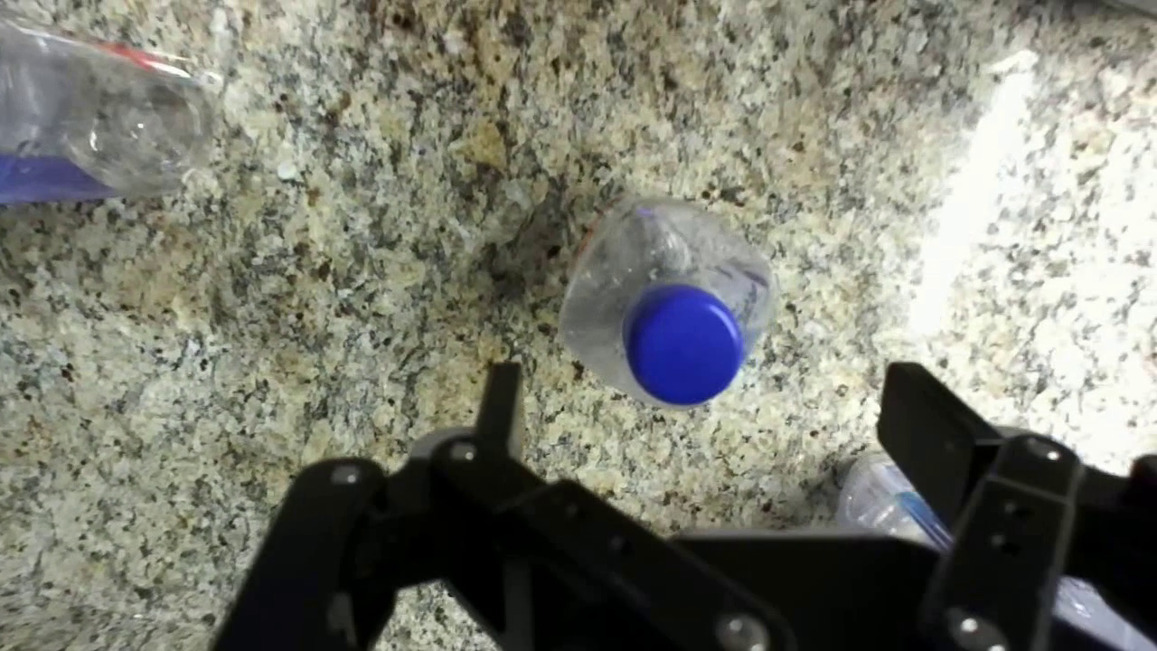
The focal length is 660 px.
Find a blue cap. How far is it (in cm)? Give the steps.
Position in the image: (685, 344)
Endpoints: (631, 319), (737, 372)
Span in the image = √((737 − 631)² + (372 − 319)²) = 119 px
Real span ≈ 3.1 cm
Distance = focal length × real span ÷ span in the image = 660 × 3.1 ÷ 119 = 17.2 cm
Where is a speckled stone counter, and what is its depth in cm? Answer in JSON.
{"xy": [380, 271], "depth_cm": 34.7}
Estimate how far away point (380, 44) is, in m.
0.321
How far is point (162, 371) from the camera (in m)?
0.362
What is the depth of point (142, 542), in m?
0.386
